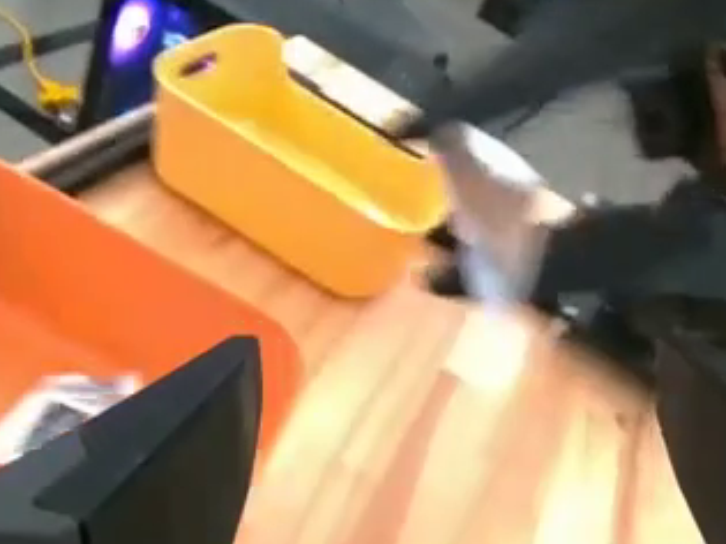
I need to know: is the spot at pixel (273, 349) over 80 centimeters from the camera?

No

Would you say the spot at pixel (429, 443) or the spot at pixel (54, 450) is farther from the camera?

The spot at pixel (429, 443)

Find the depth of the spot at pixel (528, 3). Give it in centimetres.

177.4 centimeters

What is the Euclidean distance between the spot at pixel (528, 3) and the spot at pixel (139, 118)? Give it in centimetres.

148.0 centimeters

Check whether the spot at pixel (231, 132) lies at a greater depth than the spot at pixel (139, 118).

No

